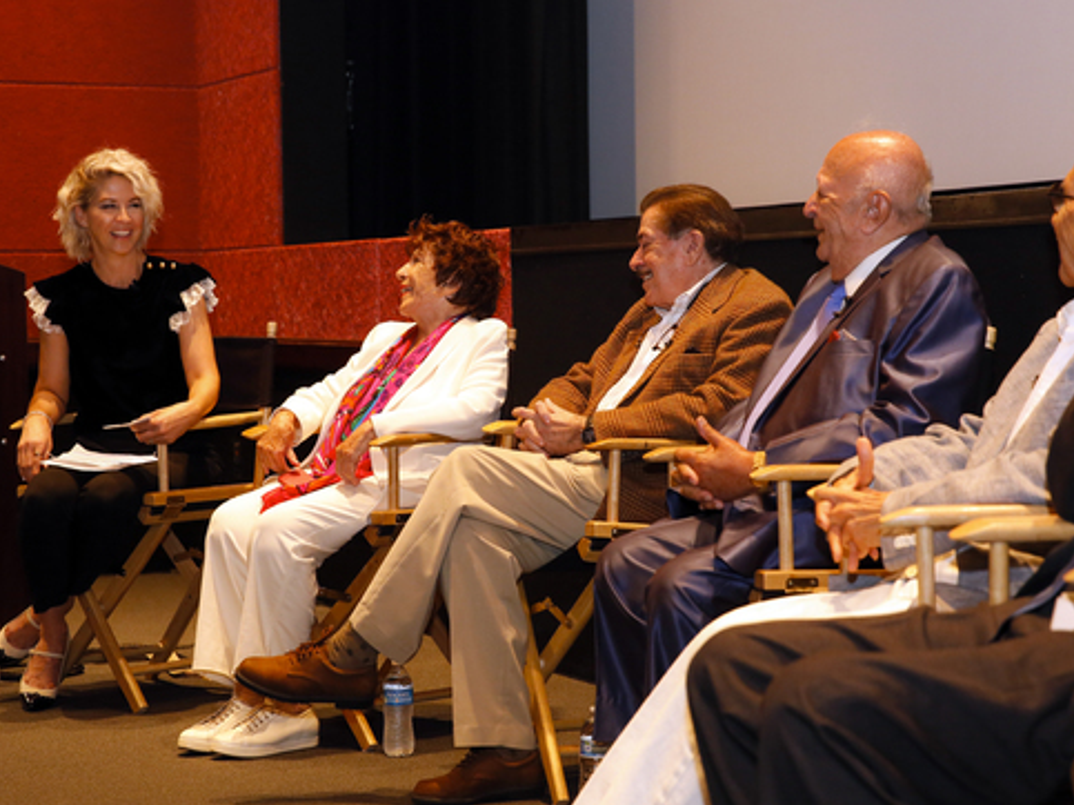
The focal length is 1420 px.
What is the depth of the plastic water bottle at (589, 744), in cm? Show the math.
Edge pixels: (590, 705), (587, 781)
Actual span: about 15.5 cm
Span in the image = sqrt((590 - 587)^2 + (781 - 705)^2) = 76 px
Distance from the camera = focal length * actual span / span in the image = 1420 * 15.5 / 76 = 289.6 cm
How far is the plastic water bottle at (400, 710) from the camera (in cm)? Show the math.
Edge pixels: (397, 663), (399, 756)
Actual span: about 23.0 cm
Span in the image = sqrt((399 - 397)^2 + (756 - 663)^2) = 93 px
Distance from the camera = focal length * actual span / span in the image = 1420 * 23.0 / 93 = 351.2 cm
